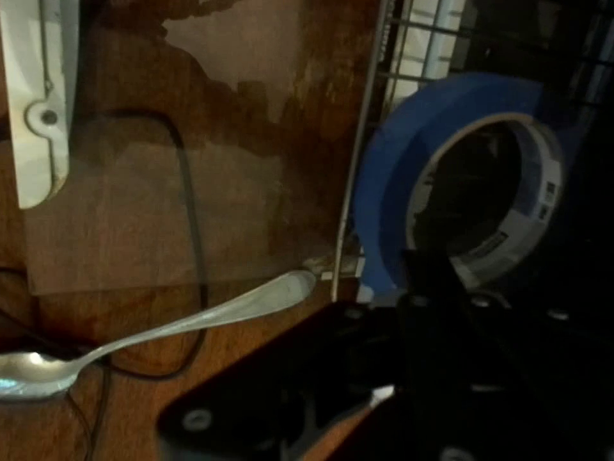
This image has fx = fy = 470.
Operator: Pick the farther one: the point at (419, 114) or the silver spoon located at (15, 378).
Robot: silver spoon located at (15, 378)
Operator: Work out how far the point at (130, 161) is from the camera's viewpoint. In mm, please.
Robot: 239
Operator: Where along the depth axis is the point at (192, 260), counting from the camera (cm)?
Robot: 27.2
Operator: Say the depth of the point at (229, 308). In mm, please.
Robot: 288
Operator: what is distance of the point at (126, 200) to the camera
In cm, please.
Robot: 24.7
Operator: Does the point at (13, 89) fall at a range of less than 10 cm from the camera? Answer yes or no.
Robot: No.
